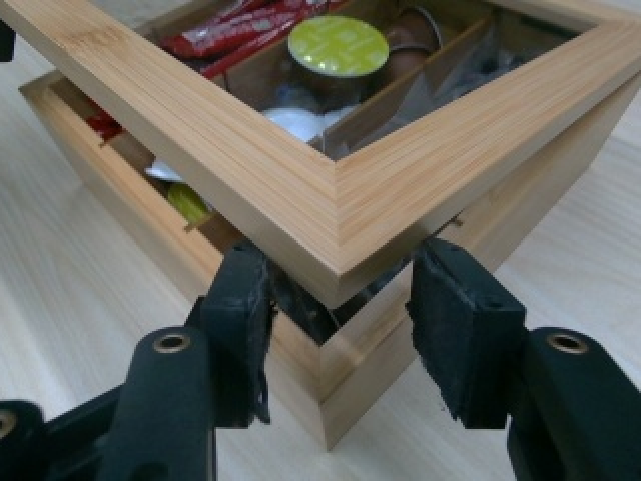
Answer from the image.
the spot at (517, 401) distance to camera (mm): 72
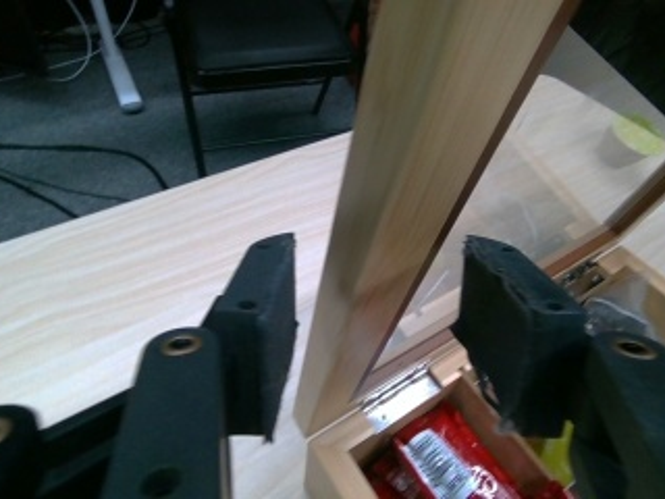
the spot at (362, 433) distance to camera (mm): 192
